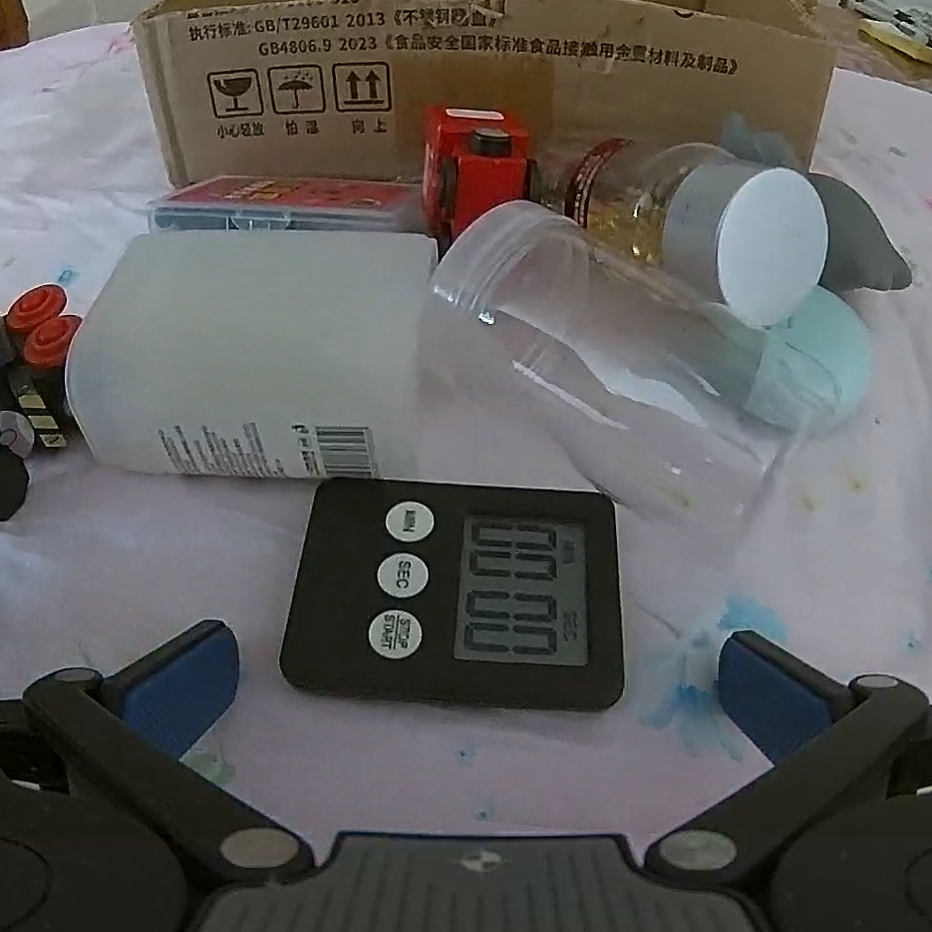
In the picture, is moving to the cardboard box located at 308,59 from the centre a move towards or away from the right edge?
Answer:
Away from
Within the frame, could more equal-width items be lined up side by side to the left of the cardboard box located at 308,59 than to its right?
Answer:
No
